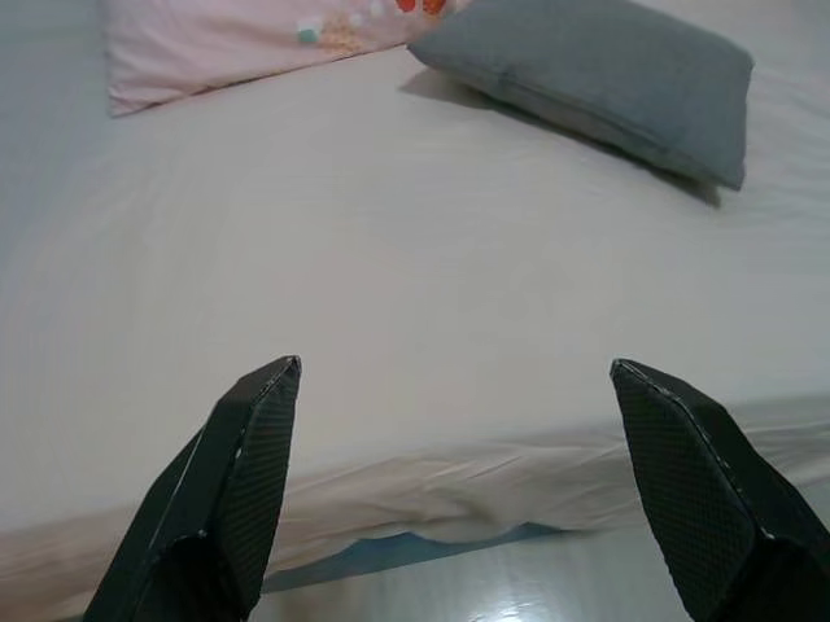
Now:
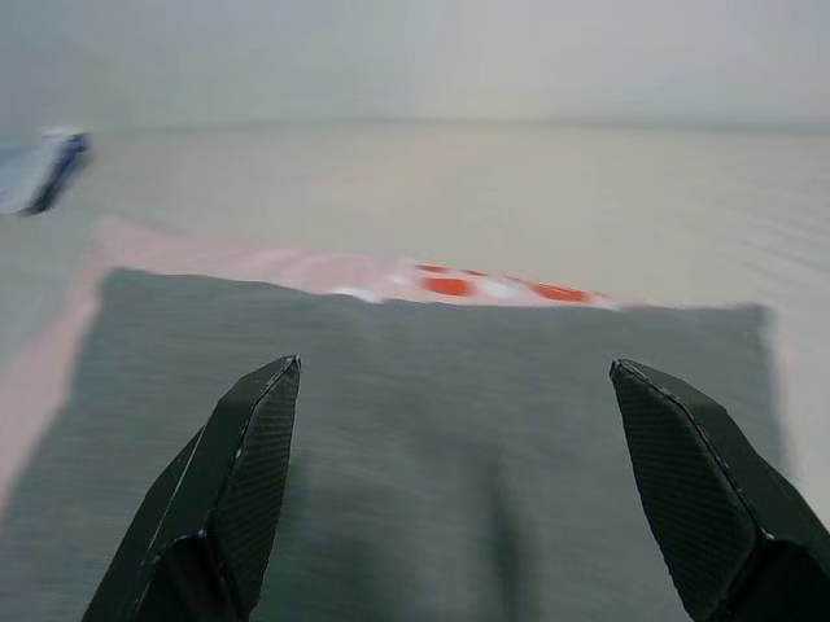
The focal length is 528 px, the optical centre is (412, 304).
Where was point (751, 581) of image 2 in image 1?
on the gripper
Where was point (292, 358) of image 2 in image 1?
on the gripper
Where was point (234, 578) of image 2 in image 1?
on the gripper
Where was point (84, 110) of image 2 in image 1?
out of view
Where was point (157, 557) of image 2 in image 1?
on the gripper
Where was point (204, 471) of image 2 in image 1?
on the gripper
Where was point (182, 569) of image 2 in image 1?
on the gripper
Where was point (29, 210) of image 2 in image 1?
out of view
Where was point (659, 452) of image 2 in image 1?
on the gripper
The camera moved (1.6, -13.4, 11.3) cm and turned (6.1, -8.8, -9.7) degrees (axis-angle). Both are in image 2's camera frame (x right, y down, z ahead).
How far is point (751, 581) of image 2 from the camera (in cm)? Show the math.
Match in image 1: it moves with the camera, so can't triangulate
Depth ~ 6.9 cm
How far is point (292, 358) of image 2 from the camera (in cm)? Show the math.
Match in image 1: it moves with the camera, so can't triangulate
Depth ~ 11.7 cm
